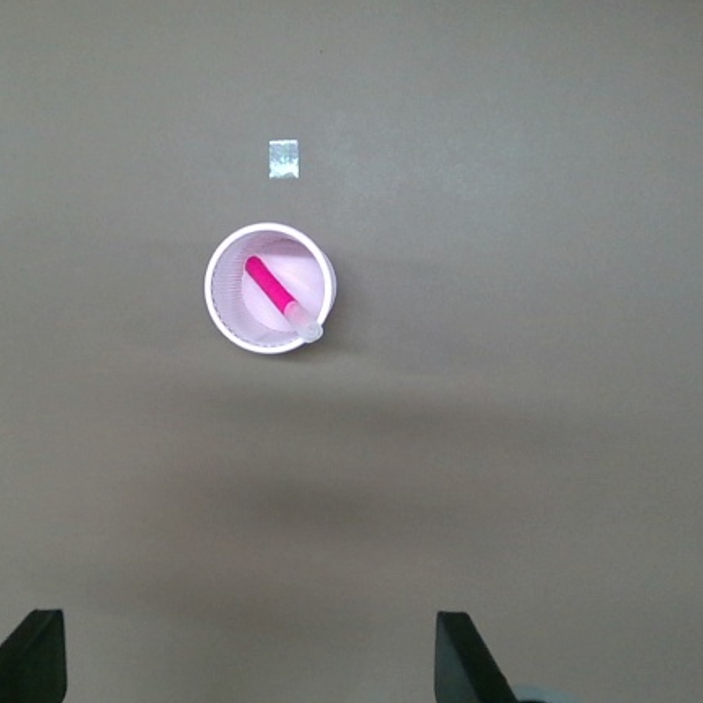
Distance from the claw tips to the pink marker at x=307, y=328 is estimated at 10.6 in.
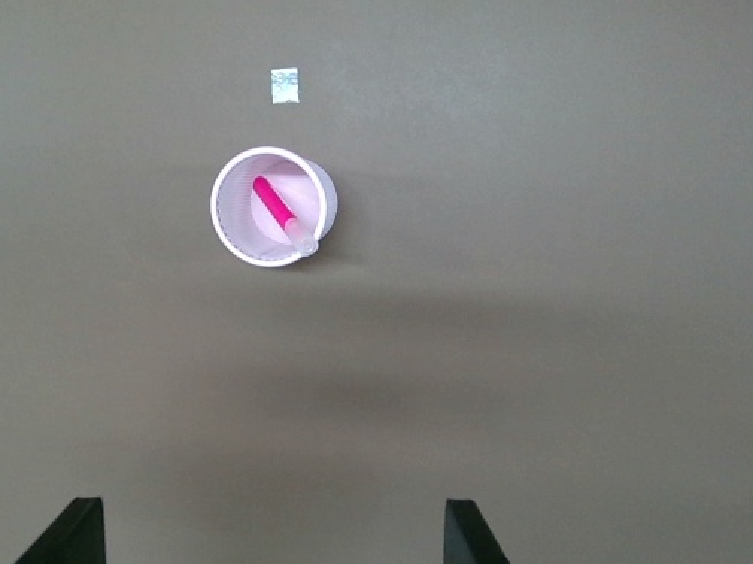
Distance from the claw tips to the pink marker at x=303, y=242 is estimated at 10.6 in.
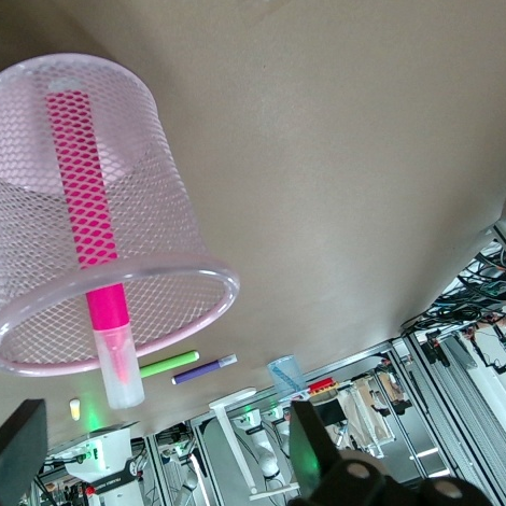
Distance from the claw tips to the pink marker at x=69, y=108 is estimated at 4.6 in.
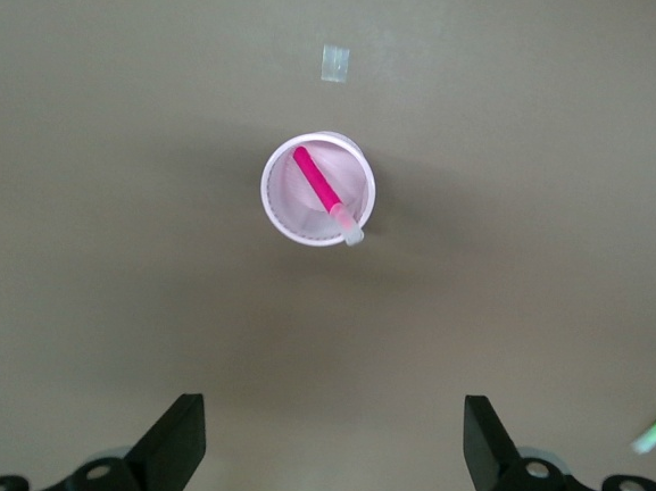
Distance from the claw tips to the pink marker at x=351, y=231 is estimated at 7.7 in.
